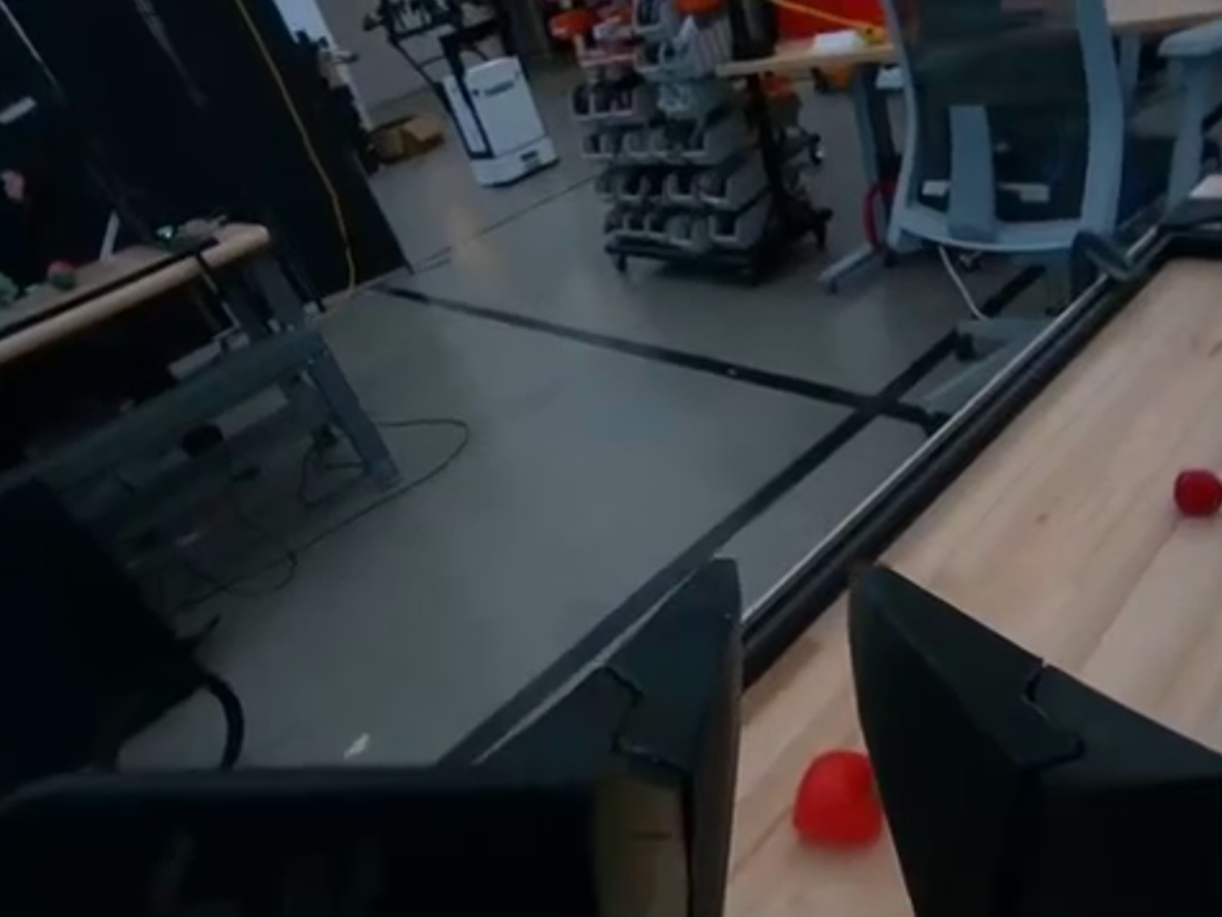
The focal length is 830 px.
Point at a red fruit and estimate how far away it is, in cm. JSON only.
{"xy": [835, 815], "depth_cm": 34.0}
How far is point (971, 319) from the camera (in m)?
2.56
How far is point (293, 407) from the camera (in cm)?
272.2
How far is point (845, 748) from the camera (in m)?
0.39
